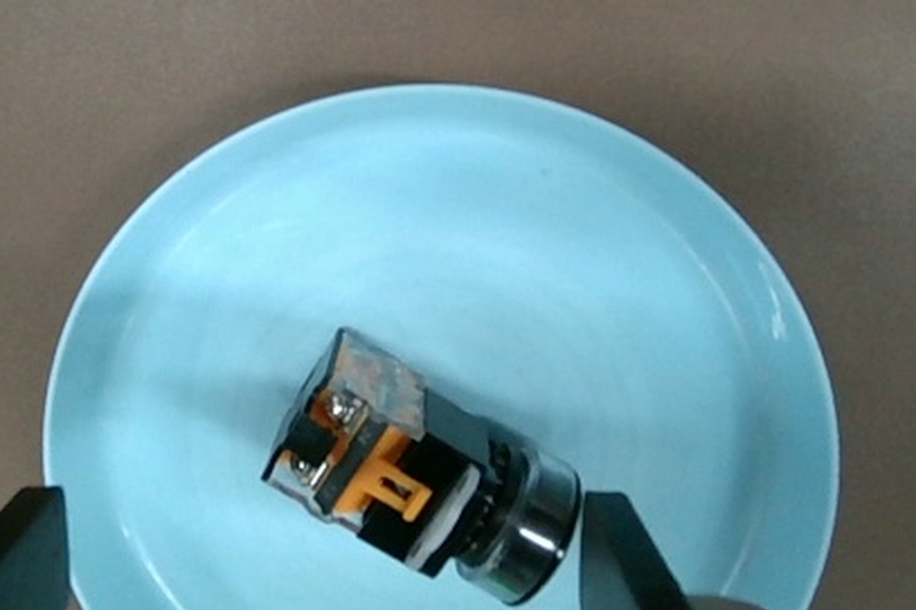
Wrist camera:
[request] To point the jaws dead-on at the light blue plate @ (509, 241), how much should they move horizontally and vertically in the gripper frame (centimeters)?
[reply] right 4.1, then up 5.0
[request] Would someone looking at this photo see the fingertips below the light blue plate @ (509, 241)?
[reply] yes
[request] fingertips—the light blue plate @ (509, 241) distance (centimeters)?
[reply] 8.1
